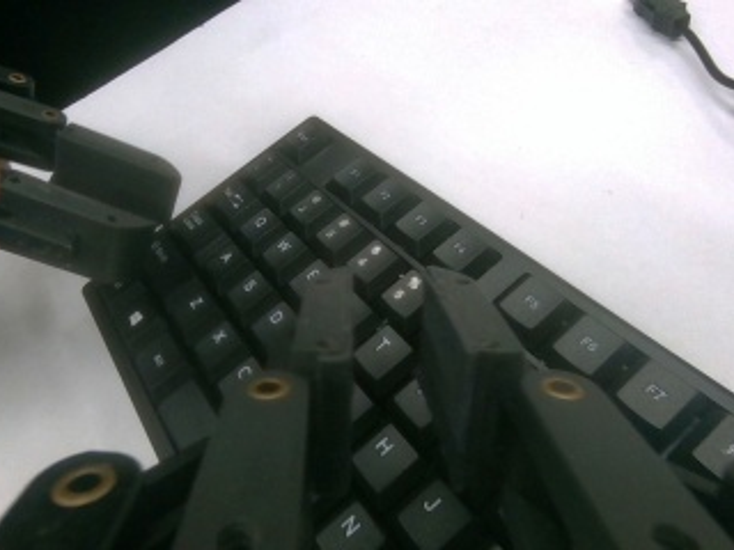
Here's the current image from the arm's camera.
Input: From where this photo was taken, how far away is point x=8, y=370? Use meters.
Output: 0.204 m
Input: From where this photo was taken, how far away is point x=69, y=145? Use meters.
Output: 0.160 m
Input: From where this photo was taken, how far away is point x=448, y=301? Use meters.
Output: 0.089 m
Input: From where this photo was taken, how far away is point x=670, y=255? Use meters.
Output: 0.171 m
